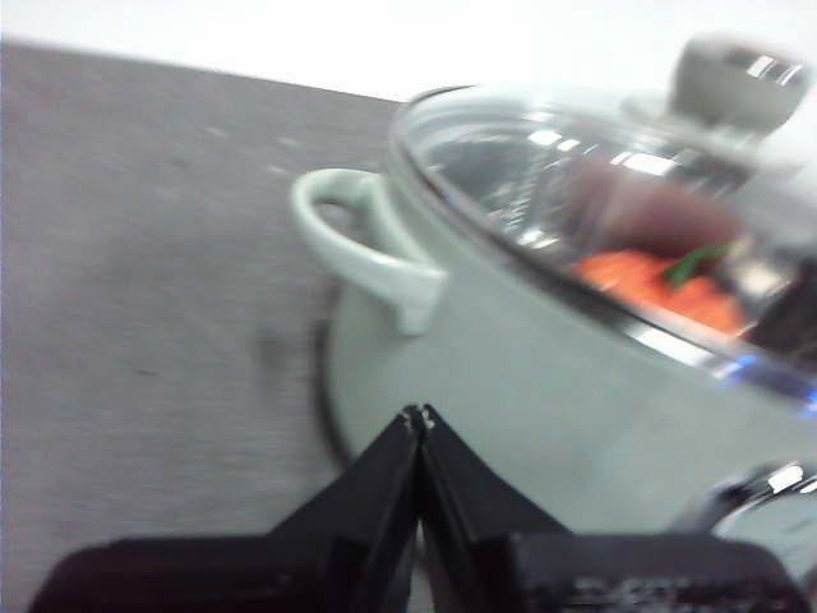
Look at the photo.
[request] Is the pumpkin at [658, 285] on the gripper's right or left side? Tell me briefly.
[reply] The pumpkin at [658, 285]? right.
